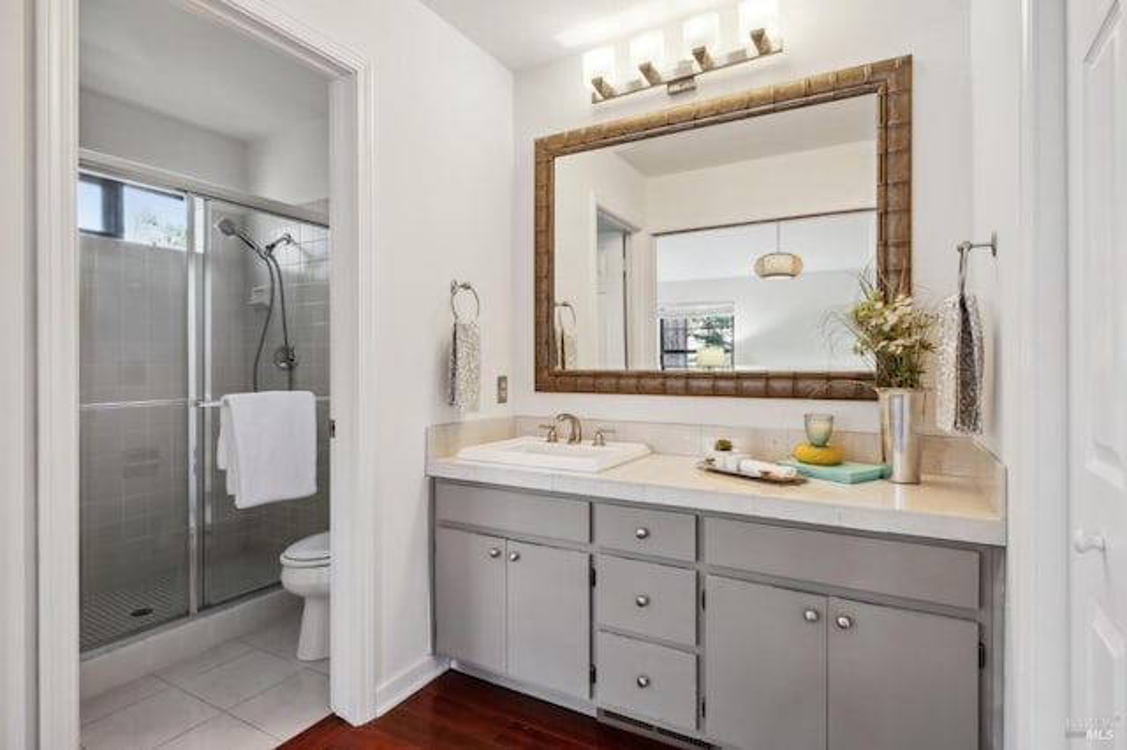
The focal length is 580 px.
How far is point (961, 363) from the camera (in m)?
1.471
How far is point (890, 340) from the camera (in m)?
1.774
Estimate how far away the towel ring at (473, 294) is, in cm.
238.6
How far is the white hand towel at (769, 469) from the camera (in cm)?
178.9
